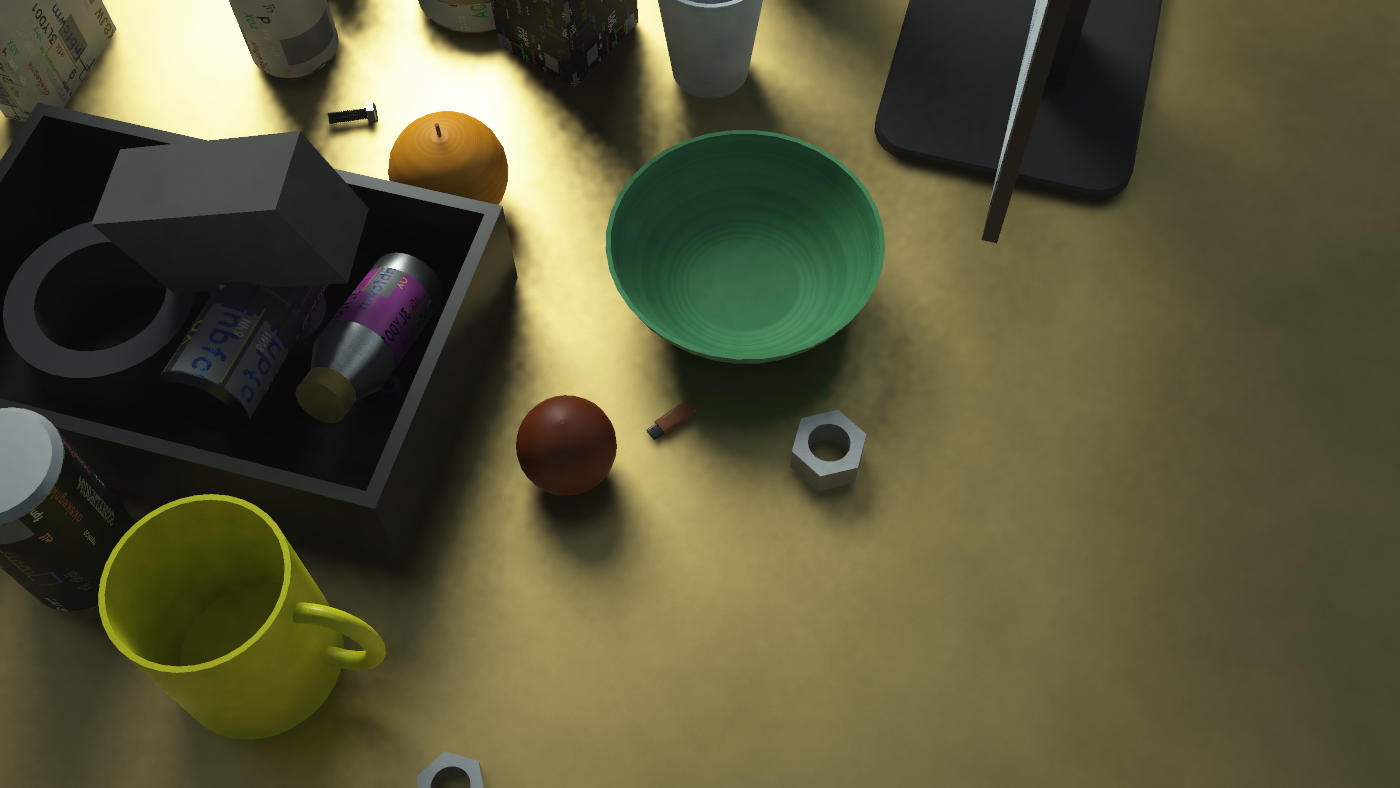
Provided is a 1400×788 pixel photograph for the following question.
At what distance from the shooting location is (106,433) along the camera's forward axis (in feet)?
2.48

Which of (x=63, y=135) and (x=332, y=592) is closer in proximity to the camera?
(x=332, y=592)

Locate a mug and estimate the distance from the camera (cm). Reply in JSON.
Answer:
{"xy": [217, 601], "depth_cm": 78.4}

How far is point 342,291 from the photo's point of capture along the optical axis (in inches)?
34.82

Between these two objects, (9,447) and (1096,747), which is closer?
(9,447)

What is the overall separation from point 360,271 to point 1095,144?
481mm

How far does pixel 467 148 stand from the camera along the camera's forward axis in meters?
0.86

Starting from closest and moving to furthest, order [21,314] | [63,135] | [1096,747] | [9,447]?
1. [9,447]
2. [1096,747]
3. [21,314]
4. [63,135]

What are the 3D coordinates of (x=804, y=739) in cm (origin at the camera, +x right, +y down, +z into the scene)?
(5.5, 18.2, 74.9)

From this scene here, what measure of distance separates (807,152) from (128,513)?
450 millimetres

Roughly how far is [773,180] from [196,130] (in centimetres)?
39.0

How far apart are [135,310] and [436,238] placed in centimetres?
19.5

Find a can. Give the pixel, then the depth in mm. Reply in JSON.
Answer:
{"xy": [53, 514], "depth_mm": 702}

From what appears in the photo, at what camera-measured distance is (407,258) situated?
0.84 metres

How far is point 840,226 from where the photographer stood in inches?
34.60

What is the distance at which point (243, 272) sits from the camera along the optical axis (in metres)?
0.79

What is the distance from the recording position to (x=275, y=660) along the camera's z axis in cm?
68.6

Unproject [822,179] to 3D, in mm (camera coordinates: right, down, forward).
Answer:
(76, -133, 881)

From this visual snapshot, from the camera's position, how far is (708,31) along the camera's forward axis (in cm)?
89.4
